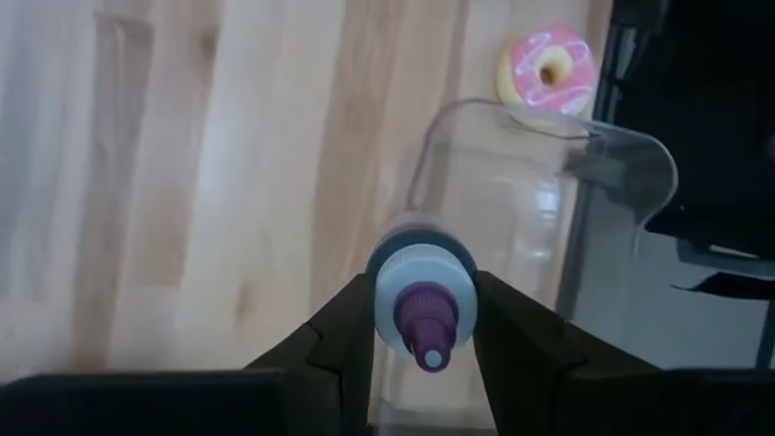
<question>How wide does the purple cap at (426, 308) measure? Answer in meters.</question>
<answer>About 0.014 m.</answer>
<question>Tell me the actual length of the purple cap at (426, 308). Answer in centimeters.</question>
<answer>About 2.1 cm.</answer>
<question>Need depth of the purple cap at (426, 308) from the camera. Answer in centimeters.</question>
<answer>Maybe 9.2 cm.</answer>
